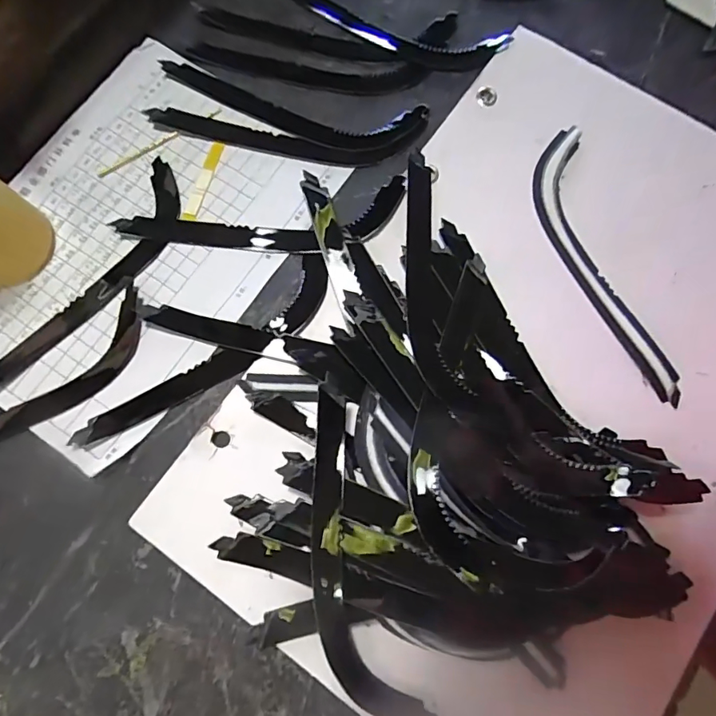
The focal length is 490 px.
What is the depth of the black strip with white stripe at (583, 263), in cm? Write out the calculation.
Edge pixels: (561, 130), (673, 408)
Physical span ≈ 20.7 cm
Span in the image = sqrt((673 - 561)^2 + (408 - 130)^2) = 300 px
Depth = focal length * physical span / span in the image = 490 * 20.7 / 300 = 33.8 cm
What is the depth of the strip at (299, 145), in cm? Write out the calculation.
Edge pixels: (151, 123), (426, 126)
Physical span ≈ 20.8 cm
Span in the image = sqrt((426 - 151)^2 + (126 - 123)^2) = 275 px
Depth = focal length * physical span / span in the image = 490 * 20.8 / 275 = 37.1 cm
